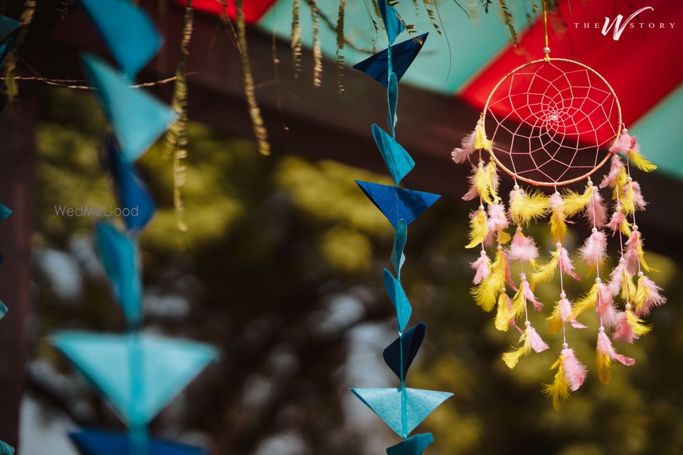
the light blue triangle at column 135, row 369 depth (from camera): 0.825 meters.
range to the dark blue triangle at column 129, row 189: 0.833 meters.
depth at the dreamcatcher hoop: 1.290 meters.
